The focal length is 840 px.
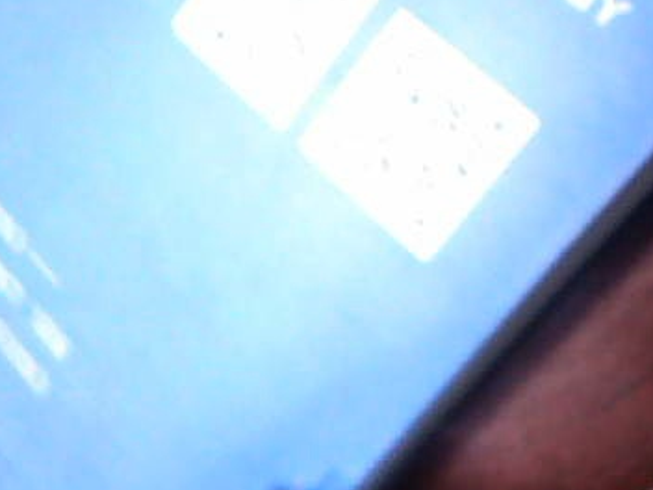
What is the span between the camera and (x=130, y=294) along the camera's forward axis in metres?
0.126

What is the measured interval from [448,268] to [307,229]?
2.0 centimetres

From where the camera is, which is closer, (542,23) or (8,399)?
(542,23)

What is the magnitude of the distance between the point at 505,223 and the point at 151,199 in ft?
0.172

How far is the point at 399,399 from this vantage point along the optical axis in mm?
110

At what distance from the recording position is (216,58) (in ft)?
0.387

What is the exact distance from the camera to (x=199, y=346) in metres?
0.122

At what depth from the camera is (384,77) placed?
0.108 meters

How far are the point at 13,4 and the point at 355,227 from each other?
0.068 meters

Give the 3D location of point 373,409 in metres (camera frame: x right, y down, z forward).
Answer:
(0.006, 0.021, 0.111)

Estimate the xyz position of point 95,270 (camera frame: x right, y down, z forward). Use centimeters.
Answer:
(-3.5, 0.4, 12.9)

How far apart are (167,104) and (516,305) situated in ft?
0.187

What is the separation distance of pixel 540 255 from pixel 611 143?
0.60 inches

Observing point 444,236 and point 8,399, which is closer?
point 444,236

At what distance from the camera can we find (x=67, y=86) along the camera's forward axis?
0.423 ft

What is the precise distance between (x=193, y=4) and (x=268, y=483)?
6.8 centimetres

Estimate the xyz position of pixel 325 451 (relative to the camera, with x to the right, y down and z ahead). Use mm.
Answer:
(0, 27, 114)

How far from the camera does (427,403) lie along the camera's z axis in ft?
0.357

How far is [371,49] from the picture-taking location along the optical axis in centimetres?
10.8

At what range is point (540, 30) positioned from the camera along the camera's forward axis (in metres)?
0.100
